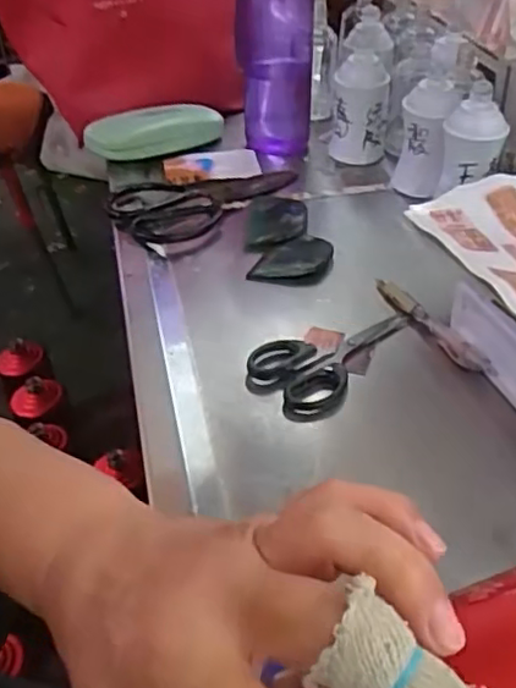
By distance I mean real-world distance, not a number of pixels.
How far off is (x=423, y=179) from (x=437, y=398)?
0.923ft

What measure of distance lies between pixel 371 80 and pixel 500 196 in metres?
0.233

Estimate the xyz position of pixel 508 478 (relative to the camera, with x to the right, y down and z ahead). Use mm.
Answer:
(153, 82, 444)

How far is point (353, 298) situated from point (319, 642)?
0.422 metres

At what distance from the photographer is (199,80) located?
848 mm

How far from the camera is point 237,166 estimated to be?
2.496ft

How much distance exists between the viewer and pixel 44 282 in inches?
73.11

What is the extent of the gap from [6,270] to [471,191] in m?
1.562

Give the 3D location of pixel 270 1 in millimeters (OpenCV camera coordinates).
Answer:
(12, -324, 693)

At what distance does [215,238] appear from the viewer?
26.14 inches

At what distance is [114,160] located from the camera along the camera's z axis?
2.482 feet

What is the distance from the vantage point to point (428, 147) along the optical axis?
682mm

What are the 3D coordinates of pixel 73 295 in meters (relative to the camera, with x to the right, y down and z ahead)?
(-0.456, -0.121, 1.822)

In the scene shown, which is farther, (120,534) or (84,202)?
(84,202)

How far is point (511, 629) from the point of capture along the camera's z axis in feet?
0.763

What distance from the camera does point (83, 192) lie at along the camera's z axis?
2.119 m

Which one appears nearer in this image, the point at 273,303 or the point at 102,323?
the point at 273,303

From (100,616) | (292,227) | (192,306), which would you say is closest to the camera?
(100,616)

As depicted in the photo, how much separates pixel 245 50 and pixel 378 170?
18.4 cm

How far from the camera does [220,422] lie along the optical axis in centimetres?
48.4

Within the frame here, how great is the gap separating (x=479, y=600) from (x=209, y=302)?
392 mm

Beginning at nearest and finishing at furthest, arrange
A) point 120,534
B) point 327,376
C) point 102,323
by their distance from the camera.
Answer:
point 120,534 < point 327,376 < point 102,323

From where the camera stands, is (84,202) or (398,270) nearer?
(398,270)
